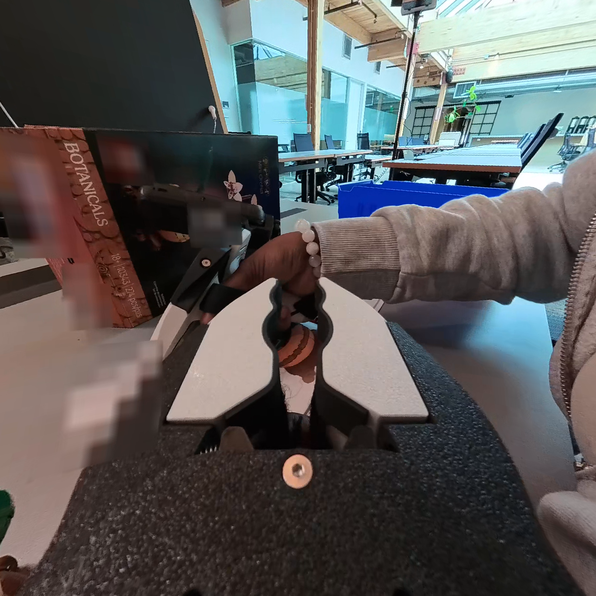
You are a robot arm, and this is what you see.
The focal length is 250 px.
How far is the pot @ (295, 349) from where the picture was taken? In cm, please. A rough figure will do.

The camera is 24 centimeters from the pot @ (295, 349).

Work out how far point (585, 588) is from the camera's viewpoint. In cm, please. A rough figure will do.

Roughly 11 centimeters from the viewpoint.

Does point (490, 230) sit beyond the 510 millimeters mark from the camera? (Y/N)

N

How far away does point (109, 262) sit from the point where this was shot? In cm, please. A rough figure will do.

Close to 25 centimeters.

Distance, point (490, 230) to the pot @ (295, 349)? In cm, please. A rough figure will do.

roughly 21 centimeters

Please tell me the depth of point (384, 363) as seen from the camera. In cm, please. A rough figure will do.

Maybe 8 centimeters.

